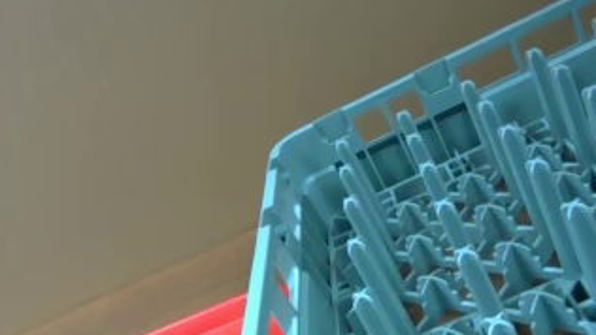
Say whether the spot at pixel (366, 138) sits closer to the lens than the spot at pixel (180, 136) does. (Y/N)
Y
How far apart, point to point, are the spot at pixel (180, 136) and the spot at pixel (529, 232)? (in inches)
14.0 inches
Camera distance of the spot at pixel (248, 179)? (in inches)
24.8 inches
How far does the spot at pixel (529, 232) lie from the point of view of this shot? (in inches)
15.7 inches
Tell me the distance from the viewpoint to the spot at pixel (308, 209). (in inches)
19.3 inches
